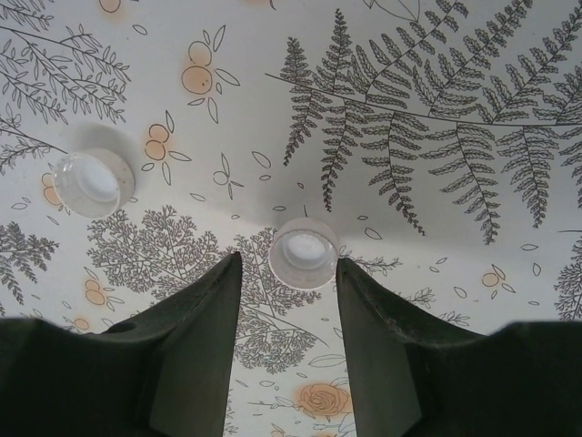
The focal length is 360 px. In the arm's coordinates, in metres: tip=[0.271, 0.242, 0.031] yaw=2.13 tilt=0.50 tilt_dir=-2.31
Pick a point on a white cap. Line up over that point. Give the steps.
White cap: pixel (303, 253)
Where the gripper would land: (295, 243)
Gap right in the picture ≈ 0.003 m
Gap up in the picture ≈ -0.006 m
Picture right, in the arm's axes = (cos(yaw), sin(yaw)) = (cos(2.13), sin(2.13)) = (-0.531, 0.848)
Picture up, in the arm's axes = (-sin(yaw), cos(yaw)) = (-0.848, -0.531)
Move = gap right · picture right + gap up · picture up = 0.003 · (-0.531, 0.848) + (-0.006) · (-0.848, -0.531) = (0.003, 0.006) m
Goal = tip + move = (0.271, 0.242) + (0.003, 0.006) = (0.274, 0.248) m
Length of the move = √(0.003² + 0.006²) = 0.007 m
Lined up to begin with (within 0.02 m)? 0.007 < 0.02, so yes
